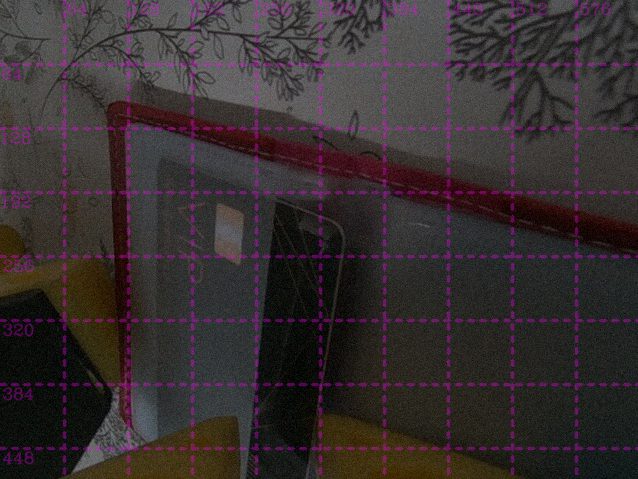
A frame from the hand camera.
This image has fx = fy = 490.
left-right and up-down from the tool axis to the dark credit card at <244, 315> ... Left 0.3 inches and up 0.6 inches
